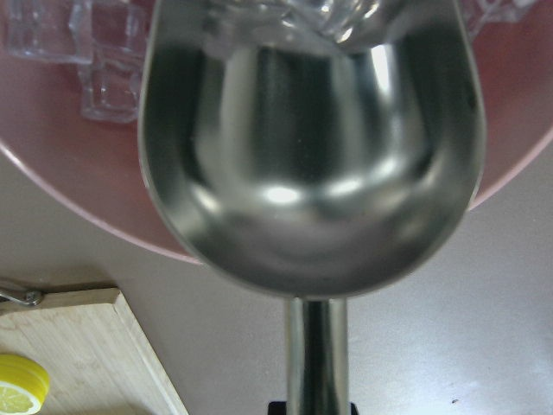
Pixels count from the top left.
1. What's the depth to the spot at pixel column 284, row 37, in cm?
14.6
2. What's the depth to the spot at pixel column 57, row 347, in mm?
323
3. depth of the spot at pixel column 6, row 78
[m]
0.129
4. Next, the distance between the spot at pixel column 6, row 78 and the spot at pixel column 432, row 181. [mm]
140
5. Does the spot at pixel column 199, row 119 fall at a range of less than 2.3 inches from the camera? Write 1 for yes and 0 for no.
0
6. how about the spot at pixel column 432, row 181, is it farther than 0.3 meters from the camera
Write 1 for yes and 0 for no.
0
